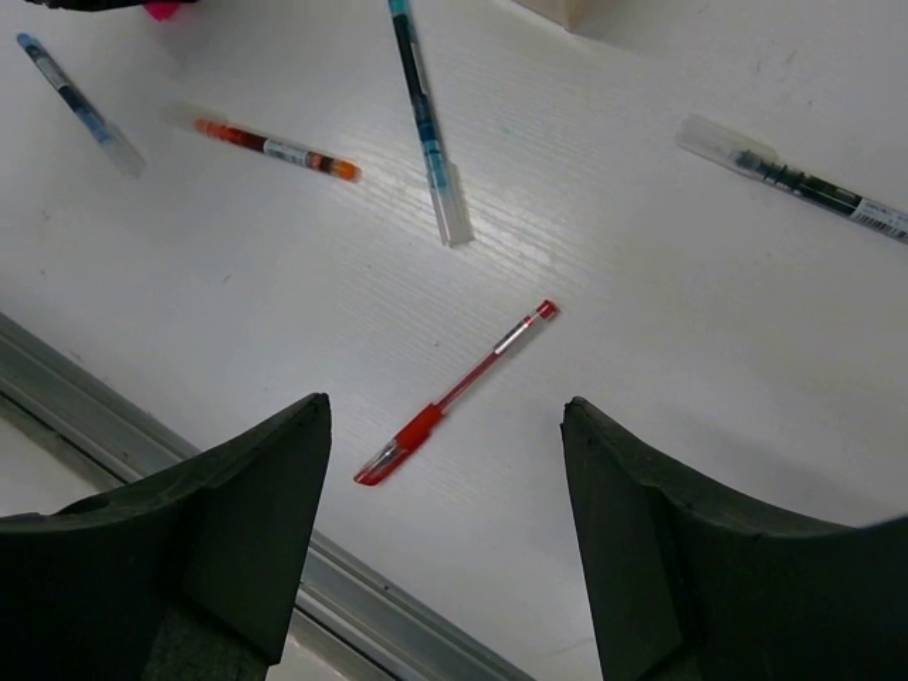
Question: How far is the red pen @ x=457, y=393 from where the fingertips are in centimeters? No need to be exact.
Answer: 15 cm

